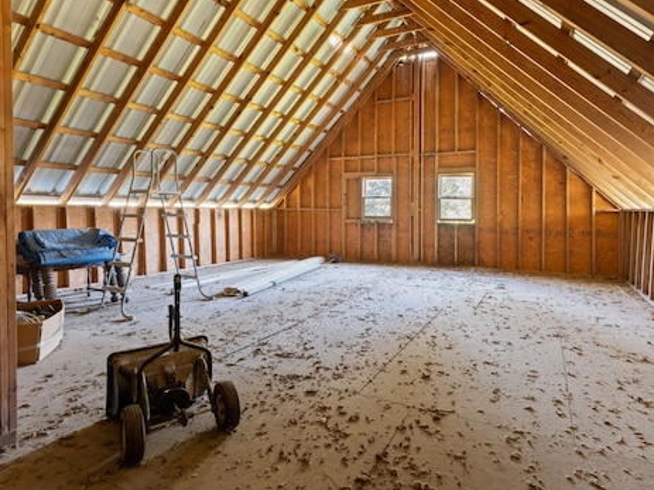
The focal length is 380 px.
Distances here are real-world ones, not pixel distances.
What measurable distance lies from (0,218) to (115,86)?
4108mm

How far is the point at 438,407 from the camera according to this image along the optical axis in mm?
2554

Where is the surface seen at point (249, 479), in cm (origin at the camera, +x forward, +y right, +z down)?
(193, -36, 112)

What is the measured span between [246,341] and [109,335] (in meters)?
1.47

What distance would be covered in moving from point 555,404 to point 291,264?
20.2 feet

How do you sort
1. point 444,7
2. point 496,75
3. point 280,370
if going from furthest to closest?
point 496,75, point 444,7, point 280,370

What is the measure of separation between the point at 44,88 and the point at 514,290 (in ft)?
24.3

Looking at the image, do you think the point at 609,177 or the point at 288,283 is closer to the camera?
the point at 609,177

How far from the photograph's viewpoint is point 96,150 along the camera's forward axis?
5938 mm

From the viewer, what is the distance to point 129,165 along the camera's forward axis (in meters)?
6.76

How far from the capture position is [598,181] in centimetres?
684

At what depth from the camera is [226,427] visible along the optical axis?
2.33m

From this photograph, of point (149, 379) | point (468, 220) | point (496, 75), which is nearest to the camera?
point (149, 379)

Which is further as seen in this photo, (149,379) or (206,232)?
(206,232)

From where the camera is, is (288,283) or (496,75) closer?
(496,75)

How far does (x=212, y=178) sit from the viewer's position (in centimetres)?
832

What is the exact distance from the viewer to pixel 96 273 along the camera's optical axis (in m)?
7.05

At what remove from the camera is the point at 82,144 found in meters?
6.00

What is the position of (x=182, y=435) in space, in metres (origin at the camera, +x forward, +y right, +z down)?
(2.33, -0.82, 1.09)

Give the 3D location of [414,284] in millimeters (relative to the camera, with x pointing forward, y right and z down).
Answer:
(6872, 1618, 701)

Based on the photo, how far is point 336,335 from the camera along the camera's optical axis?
4.08 meters

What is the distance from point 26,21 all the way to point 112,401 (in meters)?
4.25

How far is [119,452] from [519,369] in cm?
286
